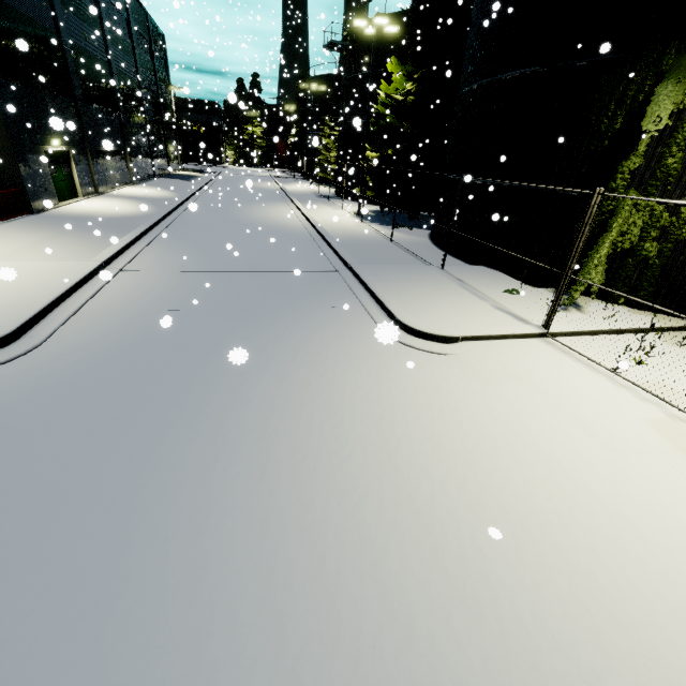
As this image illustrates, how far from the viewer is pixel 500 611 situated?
3002 mm

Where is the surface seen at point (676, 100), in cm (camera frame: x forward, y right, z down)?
(736, 717, -521)

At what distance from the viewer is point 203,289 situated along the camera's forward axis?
364 inches

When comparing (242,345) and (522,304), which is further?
(522,304)

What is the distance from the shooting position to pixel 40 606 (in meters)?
2.79

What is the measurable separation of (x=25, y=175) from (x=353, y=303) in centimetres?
1657

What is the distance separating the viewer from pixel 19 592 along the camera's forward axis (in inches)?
113

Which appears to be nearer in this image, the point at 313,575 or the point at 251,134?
the point at 313,575

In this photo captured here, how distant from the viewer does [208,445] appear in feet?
14.5

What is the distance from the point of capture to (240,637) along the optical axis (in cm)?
271

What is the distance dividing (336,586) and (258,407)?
268 cm

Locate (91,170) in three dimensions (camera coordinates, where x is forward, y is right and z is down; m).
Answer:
(21.58, -15.81, -10.82)

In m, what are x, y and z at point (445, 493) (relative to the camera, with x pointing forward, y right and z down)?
(4.04, 1.21, 1.78)

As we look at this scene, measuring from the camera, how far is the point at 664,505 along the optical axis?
4141mm

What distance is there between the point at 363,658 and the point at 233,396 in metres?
3.66

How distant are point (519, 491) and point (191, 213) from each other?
20.7m

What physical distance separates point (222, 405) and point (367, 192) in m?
22.0

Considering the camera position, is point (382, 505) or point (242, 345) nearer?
point (382, 505)

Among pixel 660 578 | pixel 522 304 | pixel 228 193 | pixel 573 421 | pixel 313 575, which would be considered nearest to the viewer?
pixel 313 575

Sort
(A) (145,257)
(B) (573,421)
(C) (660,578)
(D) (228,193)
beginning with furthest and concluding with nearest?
(D) (228,193) > (A) (145,257) > (B) (573,421) > (C) (660,578)

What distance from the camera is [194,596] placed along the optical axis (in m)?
2.94

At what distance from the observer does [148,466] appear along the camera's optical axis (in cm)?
405

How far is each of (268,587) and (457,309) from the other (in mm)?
7314
